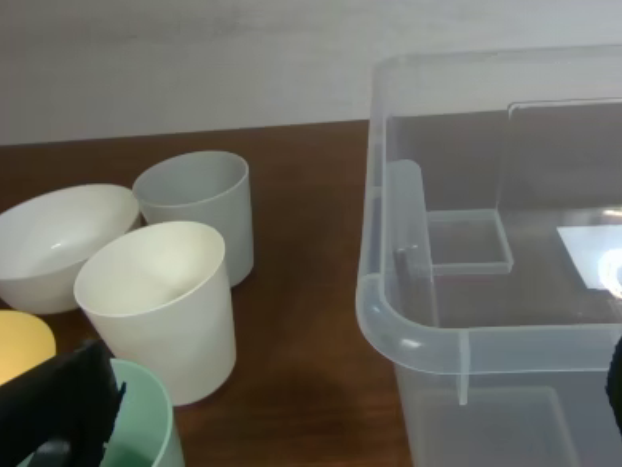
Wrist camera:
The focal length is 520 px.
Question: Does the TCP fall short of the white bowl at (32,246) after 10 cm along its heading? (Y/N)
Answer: Y

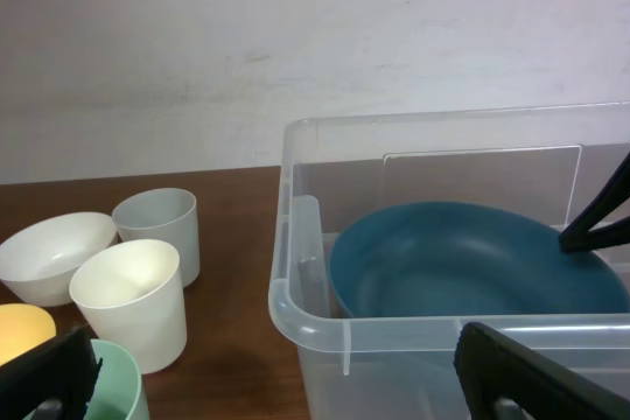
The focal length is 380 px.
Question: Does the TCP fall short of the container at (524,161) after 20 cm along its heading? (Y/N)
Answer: Y

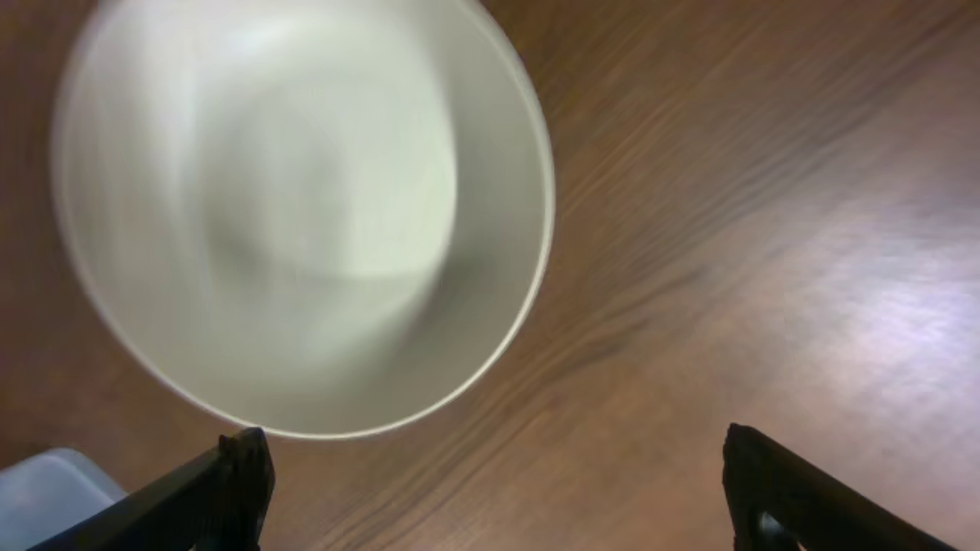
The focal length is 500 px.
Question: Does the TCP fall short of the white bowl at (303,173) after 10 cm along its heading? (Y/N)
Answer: Y

